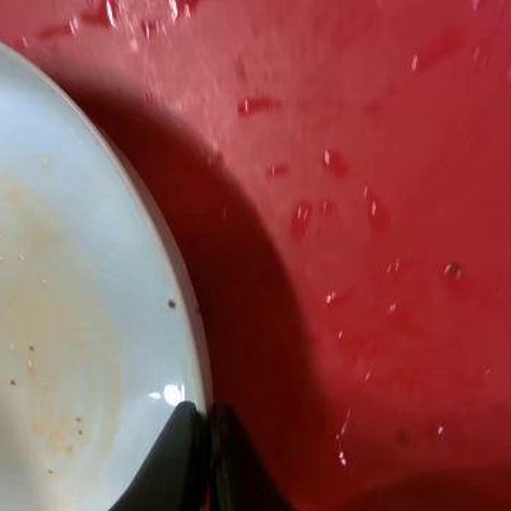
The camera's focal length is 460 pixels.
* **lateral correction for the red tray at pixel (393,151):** right by 1.5 in
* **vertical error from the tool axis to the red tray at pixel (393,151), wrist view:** up by 2.0 in
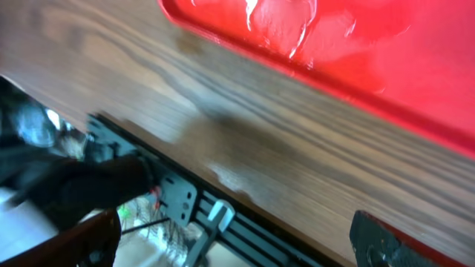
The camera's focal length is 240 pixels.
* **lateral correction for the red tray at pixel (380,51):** right by 4.9 in
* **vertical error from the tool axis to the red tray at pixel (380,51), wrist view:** up by 1.9 in
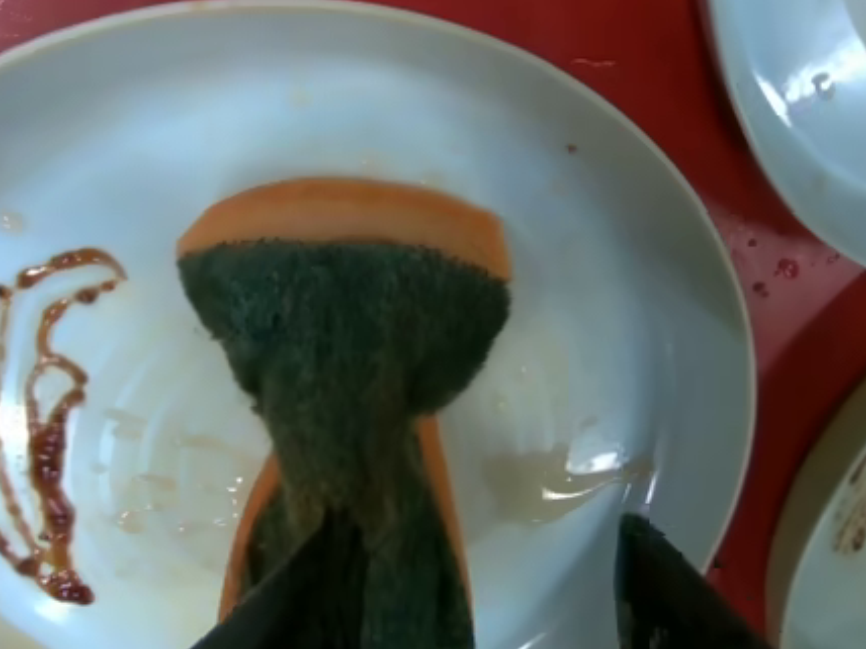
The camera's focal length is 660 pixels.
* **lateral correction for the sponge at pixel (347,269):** left by 0.8 in
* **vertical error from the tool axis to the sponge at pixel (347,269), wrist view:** up by 1.4 in
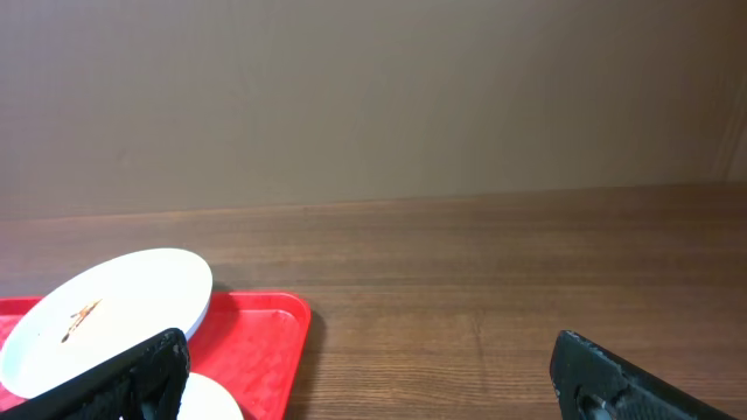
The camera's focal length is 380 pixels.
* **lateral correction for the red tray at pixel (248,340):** left by 4.6 in
